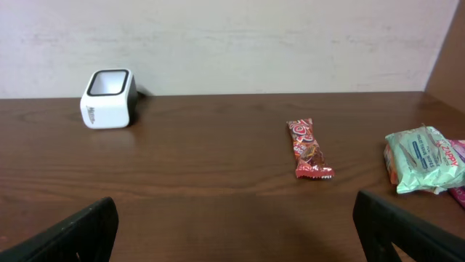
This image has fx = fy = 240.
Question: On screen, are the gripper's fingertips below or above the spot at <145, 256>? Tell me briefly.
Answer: The gripper's fingertips appear above the spot at <145, 256> in the picture.

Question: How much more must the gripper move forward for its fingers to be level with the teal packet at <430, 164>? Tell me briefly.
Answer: Close to 7.2 inches.

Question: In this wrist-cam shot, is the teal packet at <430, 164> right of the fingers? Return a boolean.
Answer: true

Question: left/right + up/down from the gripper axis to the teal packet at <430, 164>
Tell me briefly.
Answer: The gripper should go 10.0 inches right and 3.7 inches down.

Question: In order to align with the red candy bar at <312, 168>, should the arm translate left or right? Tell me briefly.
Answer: right

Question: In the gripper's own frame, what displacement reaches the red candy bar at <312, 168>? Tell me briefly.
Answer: Shift 4.6 inches right, 4.7 inches down and 8.4 inches forward.

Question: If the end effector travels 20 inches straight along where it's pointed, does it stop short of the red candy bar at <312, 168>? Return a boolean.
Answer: false

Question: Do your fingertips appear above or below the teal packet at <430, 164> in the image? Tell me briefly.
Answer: The fingertips appear below the teal packet at <430, 164> in the image.

